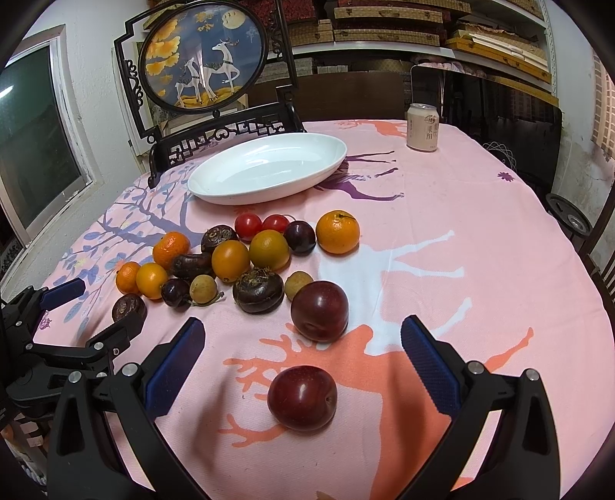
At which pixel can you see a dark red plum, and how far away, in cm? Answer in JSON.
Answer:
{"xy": [303, 397], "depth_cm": 10.2}

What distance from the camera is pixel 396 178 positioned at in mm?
307

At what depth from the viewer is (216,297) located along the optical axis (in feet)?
0.644

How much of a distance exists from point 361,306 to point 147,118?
170.6cm

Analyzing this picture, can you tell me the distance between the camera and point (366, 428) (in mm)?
106

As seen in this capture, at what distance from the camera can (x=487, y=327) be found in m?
0.133

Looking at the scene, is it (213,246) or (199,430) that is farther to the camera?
(213,246)

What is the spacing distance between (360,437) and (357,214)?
0.220 meters

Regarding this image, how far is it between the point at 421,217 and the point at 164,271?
277mm

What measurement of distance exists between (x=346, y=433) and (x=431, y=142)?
466 millimetres

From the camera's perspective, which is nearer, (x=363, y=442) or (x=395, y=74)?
(x=363, y=442)

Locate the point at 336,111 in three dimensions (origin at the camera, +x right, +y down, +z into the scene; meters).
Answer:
(0.164, -0.711, 1.048)

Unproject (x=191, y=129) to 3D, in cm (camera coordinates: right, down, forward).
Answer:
(-27.2, -29.3, 46.9)

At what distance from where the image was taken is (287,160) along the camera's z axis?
15.70 inches

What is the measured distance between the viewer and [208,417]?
0.380 feet

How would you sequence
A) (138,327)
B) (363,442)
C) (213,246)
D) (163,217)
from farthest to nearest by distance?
(163,217) > (213,246) > (138,327) > (363,442)

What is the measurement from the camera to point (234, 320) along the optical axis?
6.99 inches

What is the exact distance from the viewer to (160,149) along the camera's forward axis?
1.546ft
